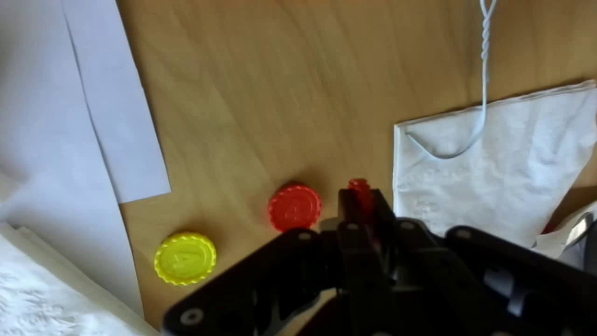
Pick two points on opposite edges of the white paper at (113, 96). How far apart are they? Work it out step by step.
Actual span ≈ 2.3 cm
Edge pixels: (87, 104), (142, 88)
Span in pixels = √((142 - 87)² + (104 - 88)²) = 57 px
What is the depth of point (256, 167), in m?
0.181
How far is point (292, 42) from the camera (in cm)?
16.3
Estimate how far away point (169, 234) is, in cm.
18.0
